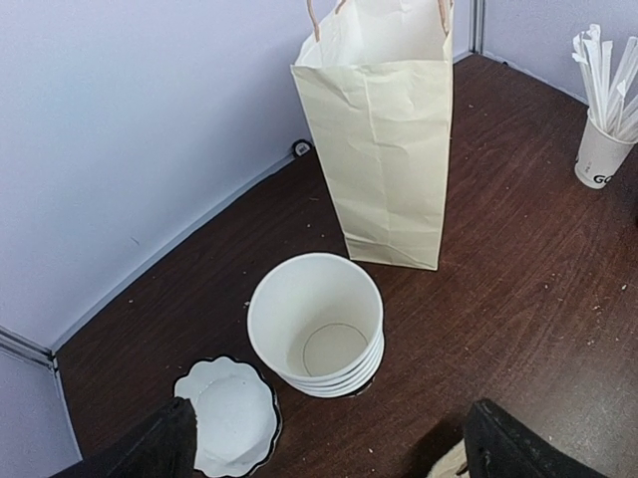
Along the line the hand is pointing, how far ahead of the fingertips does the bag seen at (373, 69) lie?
Around 6.2 inches.
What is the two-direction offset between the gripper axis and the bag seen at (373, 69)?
Right: 1.0 inches and up: 4.4 inches.
